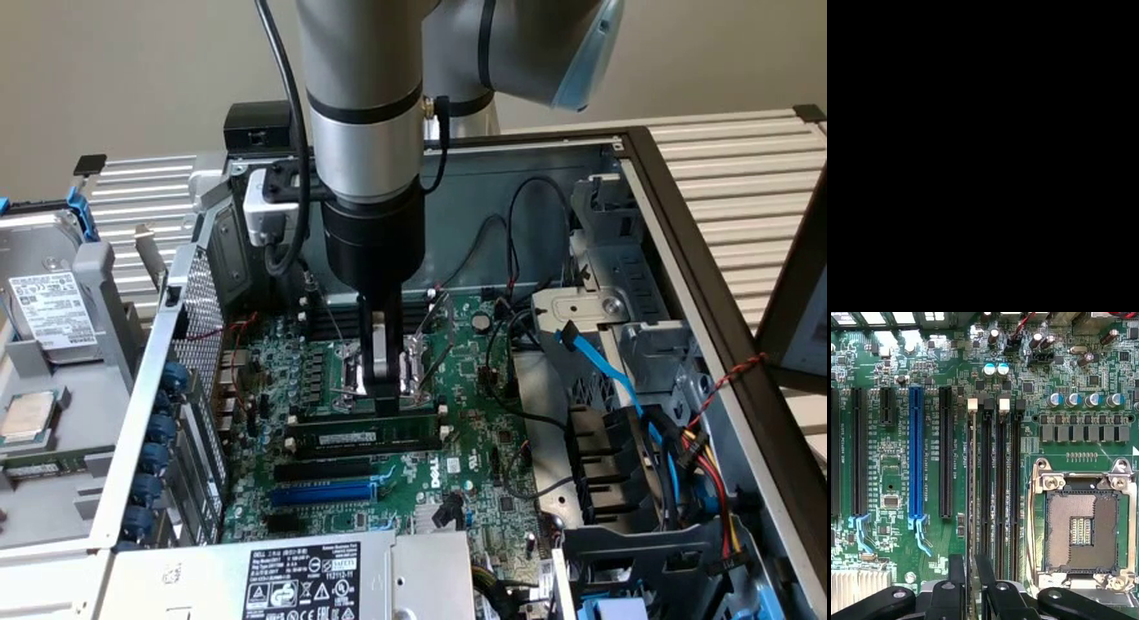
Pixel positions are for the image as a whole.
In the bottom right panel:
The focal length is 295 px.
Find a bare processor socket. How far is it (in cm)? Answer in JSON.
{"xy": [1080, 524], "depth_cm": 20.7}
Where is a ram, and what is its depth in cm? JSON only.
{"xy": [973, 494], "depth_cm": 20.5}
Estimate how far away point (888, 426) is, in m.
0.212
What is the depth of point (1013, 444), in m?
0.207
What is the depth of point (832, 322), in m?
0.202
